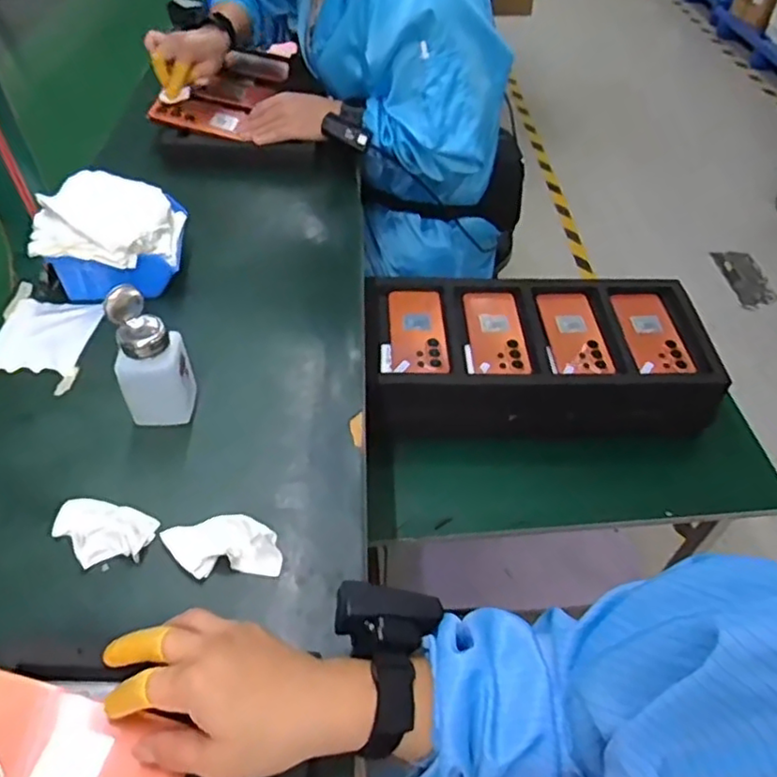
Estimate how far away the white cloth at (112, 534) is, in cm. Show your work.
Edge pixels: (51, 531), (158, 531)
Physical size ≈ 8.6 cm
Apparent size = 158 − 51 = 107 px
Focal length ≈ 620 px
Depth = focal length × physical size / apparent size = 620 × 8.6 / 107 = 49.8 cm
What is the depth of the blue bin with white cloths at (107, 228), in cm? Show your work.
Edge pixels: (29, 237), (183, 236)
Physical size ≈ 17.1 cm
Apparent size = √((183 − 29)² + (237 − 236)²) = 154 px
Depth = focal length × physical size / apparent size = 620 × 17.1 / 154 = 68.8 cm
